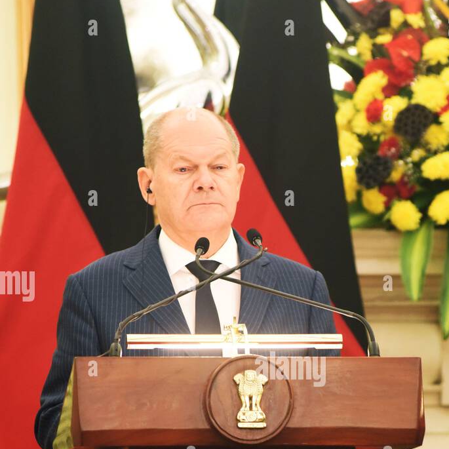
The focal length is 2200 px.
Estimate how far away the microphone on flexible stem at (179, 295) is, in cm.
315.4
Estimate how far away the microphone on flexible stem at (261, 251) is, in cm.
332.6
